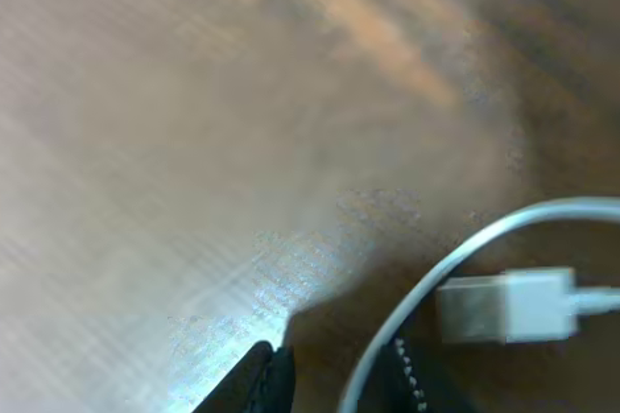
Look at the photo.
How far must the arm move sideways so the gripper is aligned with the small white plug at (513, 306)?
From here, 0.039 m right.
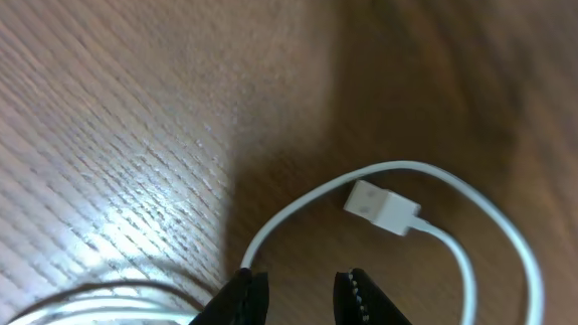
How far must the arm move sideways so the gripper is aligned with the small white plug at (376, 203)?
From here, 0.029 m right.
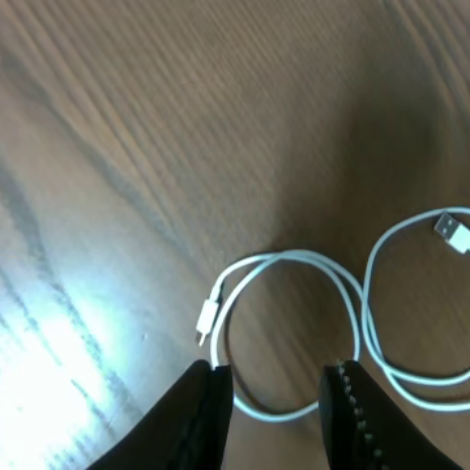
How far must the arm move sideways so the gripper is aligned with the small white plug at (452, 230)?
From here, 0.106 m right.
